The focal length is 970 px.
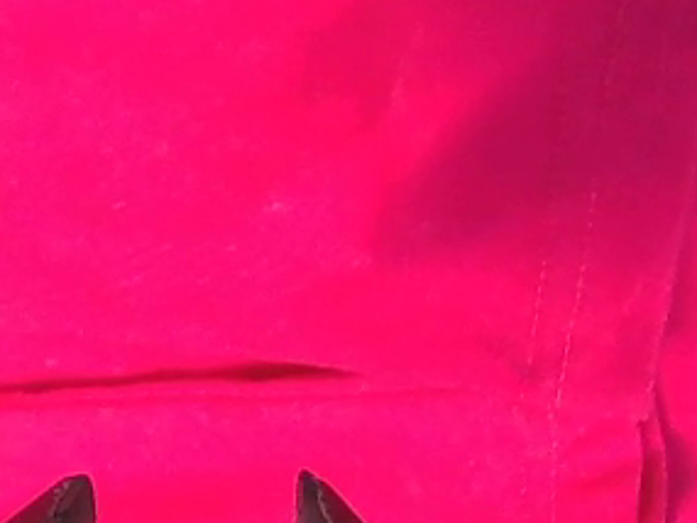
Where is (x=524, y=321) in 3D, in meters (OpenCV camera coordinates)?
(0.032, 0.011, 0.183)

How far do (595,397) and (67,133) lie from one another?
0.366 ft

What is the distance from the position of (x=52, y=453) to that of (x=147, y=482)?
23mm

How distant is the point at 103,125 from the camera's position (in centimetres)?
17.8

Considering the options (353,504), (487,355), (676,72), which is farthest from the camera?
(353,504)

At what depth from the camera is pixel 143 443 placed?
208 millimetres

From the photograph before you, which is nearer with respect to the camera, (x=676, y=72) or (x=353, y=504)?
(x=676, y=72)

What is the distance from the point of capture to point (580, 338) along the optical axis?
0.599 feet

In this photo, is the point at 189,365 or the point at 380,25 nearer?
the point at 380,25

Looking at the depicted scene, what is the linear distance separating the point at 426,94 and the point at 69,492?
0.295ft

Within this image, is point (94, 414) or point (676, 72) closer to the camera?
point (676, 72)

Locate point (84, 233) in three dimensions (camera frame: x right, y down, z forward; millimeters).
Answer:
(-53, -6, 189)

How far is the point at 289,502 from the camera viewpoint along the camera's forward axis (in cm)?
20.9

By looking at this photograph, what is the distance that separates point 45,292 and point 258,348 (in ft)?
0.151

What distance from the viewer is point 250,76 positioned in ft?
0.566

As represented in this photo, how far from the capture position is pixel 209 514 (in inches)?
8.36

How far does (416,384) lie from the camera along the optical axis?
0.194 metres

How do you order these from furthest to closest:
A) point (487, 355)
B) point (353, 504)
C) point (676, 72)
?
point (353, 504) > point (487, 355) > point (676, 72)

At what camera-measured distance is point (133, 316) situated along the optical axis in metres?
0.196

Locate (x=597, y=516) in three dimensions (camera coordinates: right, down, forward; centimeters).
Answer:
(5.2, 5.3, 20.2)

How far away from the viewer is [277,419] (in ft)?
0.663

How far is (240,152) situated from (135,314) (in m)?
0.042

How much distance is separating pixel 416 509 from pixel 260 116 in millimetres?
90
